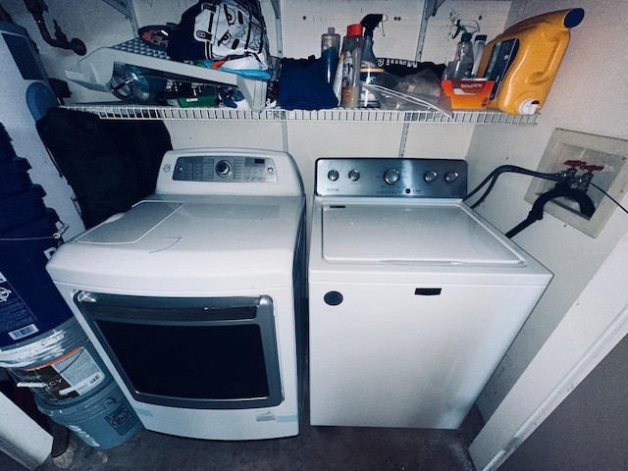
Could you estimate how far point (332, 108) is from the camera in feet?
3.42

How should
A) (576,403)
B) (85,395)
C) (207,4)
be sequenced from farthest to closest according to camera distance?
1. (85,395)
2. (207,4)
3. (576,403)

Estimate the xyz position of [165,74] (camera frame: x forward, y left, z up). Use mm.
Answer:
(1024, 584, 634)

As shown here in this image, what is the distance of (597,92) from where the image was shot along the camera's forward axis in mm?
812

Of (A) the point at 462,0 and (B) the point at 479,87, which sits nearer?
(B) the point at 479,87

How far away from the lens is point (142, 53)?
3.34ft

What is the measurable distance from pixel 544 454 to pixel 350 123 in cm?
163

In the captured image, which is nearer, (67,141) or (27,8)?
(67,141)

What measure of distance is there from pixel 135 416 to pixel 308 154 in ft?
5.62

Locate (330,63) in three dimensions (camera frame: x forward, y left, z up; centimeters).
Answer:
(113, -7, 75)

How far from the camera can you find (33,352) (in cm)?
100

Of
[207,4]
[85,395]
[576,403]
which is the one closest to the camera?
[576,403]

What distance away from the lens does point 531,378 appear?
90 cm

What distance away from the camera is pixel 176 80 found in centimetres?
115

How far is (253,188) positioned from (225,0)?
0.71 meters

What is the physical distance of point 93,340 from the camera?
3.16 feet

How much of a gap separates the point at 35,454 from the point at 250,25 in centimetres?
216

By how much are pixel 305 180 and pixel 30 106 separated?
4.10 ft

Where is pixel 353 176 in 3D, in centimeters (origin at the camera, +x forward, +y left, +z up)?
(130, -20, 30)

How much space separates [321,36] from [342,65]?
40cm

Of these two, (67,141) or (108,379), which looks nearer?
(67,141)

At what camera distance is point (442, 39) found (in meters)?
1.30

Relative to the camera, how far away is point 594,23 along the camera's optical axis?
823 mm
